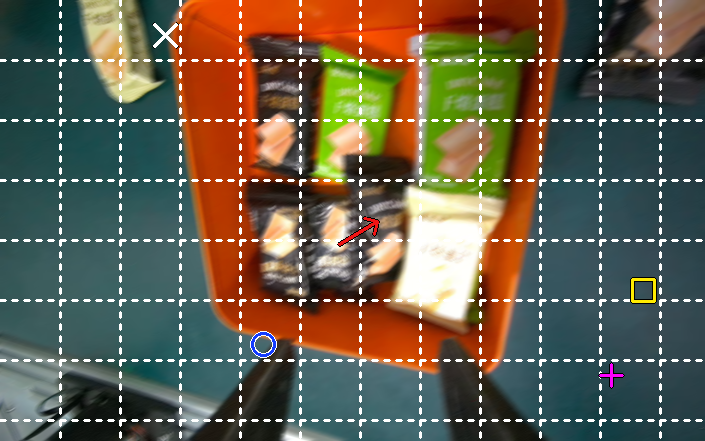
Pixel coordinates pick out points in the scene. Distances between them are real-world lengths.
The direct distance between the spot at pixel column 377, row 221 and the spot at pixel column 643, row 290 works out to 17.9 centimeters.
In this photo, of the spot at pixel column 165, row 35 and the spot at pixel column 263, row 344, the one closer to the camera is the spot at pixel column 165, row 35.
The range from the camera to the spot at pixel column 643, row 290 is 16.1 centimeters.
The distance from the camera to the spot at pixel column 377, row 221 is 15.6 centimeters.
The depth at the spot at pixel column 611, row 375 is 18.0 centimeters.
